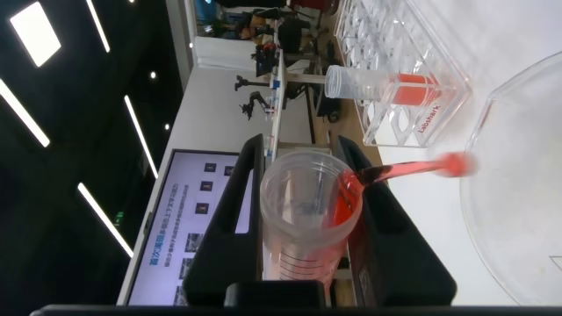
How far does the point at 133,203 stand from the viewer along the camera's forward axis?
513.1cm

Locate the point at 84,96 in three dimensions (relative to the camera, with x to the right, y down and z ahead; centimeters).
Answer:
(-275.8, -88.3, 404.9)

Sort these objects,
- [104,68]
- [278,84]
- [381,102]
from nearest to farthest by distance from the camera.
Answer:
[381,102] < [278,84] < [104,68]

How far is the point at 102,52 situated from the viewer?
428.3cm

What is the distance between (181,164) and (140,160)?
2.36m

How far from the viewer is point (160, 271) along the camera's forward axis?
2.62 metres

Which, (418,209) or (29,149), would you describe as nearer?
(418,209)

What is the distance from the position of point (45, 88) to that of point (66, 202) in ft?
5.01

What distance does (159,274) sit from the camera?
8.533 feet

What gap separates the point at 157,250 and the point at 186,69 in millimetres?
4242

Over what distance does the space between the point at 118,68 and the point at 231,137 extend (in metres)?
2.37

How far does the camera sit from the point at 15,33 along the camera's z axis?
10.413 feet

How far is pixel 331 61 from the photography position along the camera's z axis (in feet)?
10.78

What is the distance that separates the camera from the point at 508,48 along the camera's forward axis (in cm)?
21.8

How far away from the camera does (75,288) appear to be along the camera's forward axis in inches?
158.87

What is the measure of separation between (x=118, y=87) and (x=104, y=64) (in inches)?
16.62

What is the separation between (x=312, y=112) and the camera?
4.72 m

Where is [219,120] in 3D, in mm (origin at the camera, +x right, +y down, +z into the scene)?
(-814, -531, 4116)

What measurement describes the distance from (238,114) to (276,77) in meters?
1.57

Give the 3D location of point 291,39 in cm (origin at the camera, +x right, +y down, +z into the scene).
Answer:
(21.5, -160.7, 384.3)

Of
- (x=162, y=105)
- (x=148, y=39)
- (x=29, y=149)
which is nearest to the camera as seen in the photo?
(x=29, y=149)

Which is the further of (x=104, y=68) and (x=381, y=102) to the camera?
(x=104, y=68)

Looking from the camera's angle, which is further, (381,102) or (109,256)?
(109,256)
